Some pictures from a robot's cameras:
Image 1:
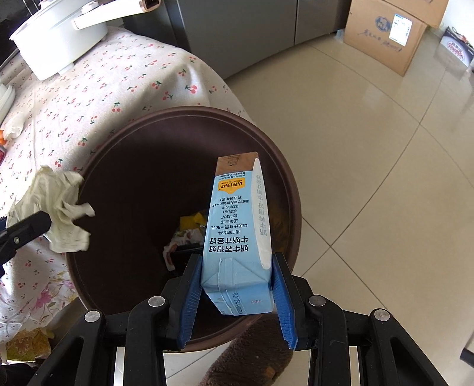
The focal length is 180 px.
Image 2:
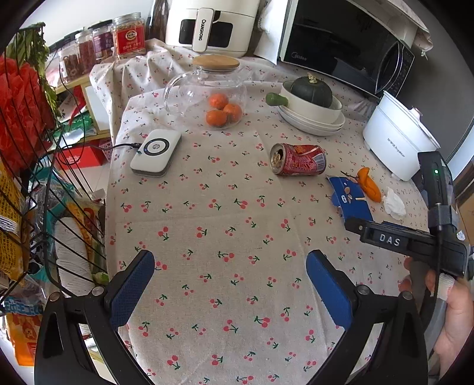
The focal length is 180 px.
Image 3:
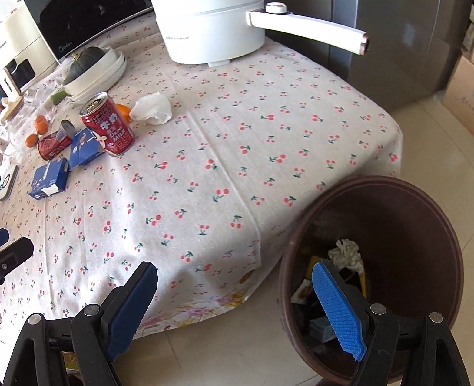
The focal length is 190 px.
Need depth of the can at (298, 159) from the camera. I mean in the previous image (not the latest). Approx. 25.3 centimeters
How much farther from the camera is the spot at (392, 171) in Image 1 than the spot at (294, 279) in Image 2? 29.3 centimeters
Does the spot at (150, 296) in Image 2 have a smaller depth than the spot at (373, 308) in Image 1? Yes
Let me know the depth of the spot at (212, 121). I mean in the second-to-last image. Approx. 30.5 centimeters
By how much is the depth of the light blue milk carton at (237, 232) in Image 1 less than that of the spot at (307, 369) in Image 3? 24.4 centimeters
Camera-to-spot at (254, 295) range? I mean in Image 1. Approx. 10.9 centimeters
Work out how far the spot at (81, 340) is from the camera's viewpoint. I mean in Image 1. Approx. 4.8 centimeters
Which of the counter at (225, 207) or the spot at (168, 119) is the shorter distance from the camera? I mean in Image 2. The counter at (225, 207)
